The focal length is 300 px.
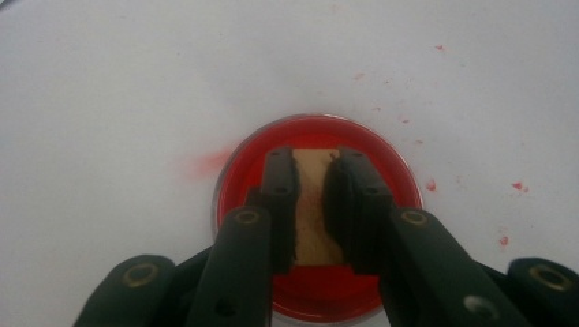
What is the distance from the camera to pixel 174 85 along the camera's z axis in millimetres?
136

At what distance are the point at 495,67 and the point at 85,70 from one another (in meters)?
0.198

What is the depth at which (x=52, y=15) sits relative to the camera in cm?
14.3

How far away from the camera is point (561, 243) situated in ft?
0.412

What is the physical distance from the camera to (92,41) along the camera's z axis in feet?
0.461

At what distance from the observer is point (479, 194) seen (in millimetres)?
129

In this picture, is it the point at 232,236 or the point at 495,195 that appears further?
the point at 495,195

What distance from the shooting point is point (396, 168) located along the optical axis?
0.375ft

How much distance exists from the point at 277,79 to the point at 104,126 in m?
0.080

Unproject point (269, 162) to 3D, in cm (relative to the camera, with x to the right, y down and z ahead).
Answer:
(-0.6, 0.0, 9.6)

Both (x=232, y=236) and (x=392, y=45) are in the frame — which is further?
(x=392, y=45)

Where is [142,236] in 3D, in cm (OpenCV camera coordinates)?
(-5.8, 2.9, 11.8)

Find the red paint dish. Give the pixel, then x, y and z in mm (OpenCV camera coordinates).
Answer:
(239, 177), at (-19, 6, 112)

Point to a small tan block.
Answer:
(313, 198)

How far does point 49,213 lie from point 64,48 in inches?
3.06

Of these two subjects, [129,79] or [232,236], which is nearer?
[232,236]

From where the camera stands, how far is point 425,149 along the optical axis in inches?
5.27

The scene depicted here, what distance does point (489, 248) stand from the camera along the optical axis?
123 millimetres

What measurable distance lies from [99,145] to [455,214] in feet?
0.511
